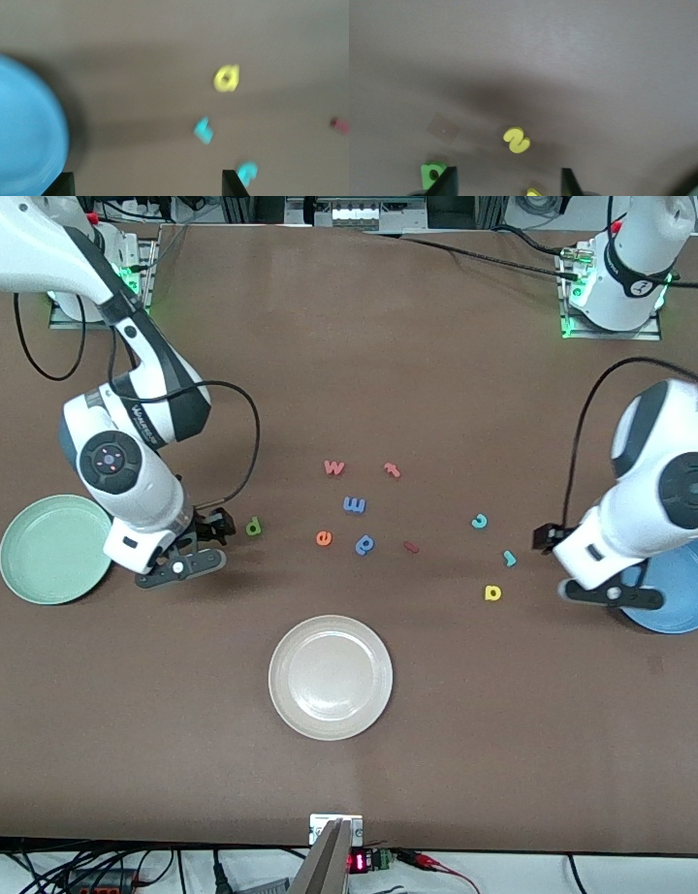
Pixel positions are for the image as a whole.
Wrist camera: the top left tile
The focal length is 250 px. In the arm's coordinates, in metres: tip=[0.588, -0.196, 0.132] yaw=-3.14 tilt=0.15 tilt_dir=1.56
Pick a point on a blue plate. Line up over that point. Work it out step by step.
Blue plate: at (0, 131)
Going straight down, the gripper lands at: (157, 104)
Offset right in the picture: about -0.192 m
Offset up in the picture: about -0.029 m
Picture right, in the arm's axes = (cos(yaw), sin(yaw)) = (cos(-3.14), sin(-3.14)) = (-1.000, -0.002)
Picture up, in the arm's axes = (-sin(yaw), cos(yaw)) = (0.002, -1.000)
Move = offset right * picture right + offset up * picture up = -0.192 * (-1.000, -0.002) + (-0.029) * (0.002, -1.000) = (0.192, 0.029) m
New position = tip + move = (0.588, -0.196) + (0.192, 0.029) = (0.780, -0.167) m
Distance to move = sqrt(0.192^2 + 0.029^2) = 0.194 m
Lined up before the move (within 0.02 m)? 0.194 >= 0.02, so no
